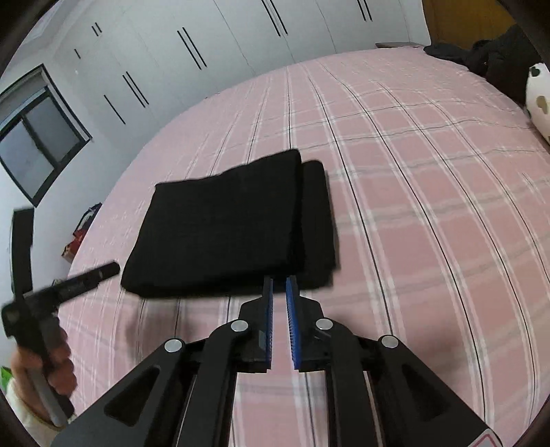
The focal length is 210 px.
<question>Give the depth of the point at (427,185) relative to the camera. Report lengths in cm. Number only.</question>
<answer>26.1</answer>
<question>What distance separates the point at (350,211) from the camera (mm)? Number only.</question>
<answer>288</answer>
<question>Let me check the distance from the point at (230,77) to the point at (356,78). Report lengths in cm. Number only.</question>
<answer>159.8</answer>
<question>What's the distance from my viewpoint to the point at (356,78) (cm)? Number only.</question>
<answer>58.1</answer>
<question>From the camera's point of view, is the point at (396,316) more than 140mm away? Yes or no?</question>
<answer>yes</answer>
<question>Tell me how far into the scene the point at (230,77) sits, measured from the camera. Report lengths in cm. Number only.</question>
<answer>163.7</answer>
